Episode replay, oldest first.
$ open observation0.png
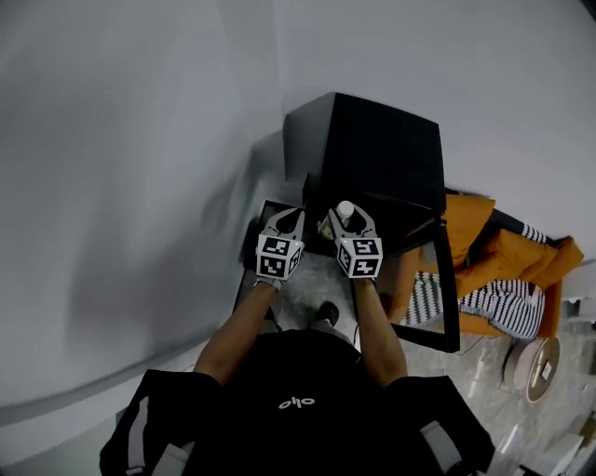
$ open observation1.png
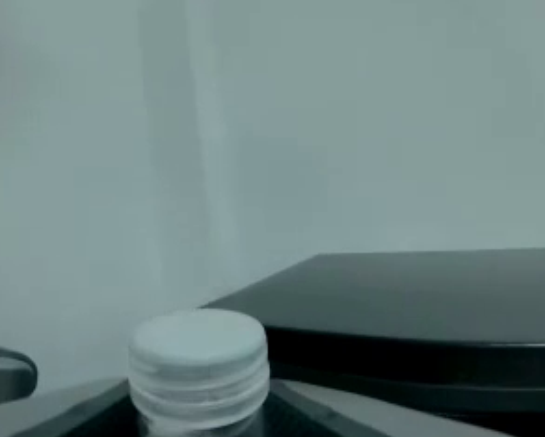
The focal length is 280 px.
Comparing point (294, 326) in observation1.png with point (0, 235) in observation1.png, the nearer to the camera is point (294, 326) in observation1.png.
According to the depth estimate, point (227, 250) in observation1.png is 0.540 meters from the camera.
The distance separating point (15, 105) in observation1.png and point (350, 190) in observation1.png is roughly 0.564 meters.
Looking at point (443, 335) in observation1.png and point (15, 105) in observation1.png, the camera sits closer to point (443, 335) in observation1.png.
